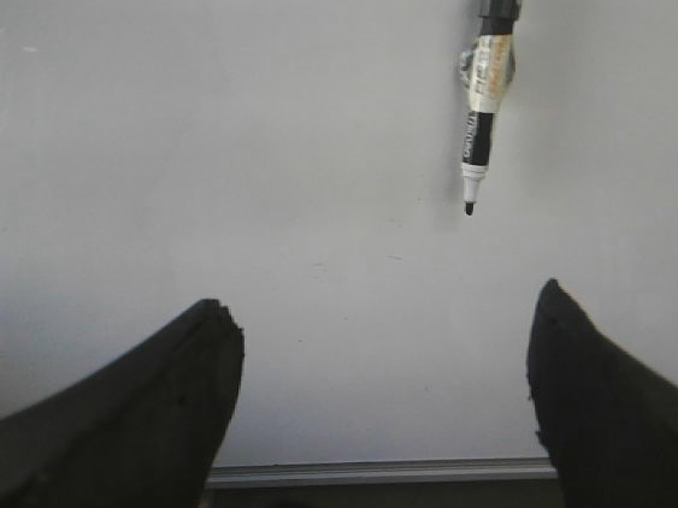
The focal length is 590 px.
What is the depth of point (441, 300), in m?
0.372
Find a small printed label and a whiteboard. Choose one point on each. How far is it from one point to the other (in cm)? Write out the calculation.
Small printed label: pixel (488, 84), depth ≈ 30.1 cm
Whiteboard: pixel (231, 120), depth ≈ 33.4 cm
Difference across the image ≈ 14.0 cm
Depth difference = 33.4 - 30.1 = 3.3 cm
Straight-line distance = sqrt(difference across the image^2 + depth difference^2) = sqrt(14.0^2 + 3.3^2) = 14.4 cm
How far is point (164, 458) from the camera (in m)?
0.087
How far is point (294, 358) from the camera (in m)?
0.388
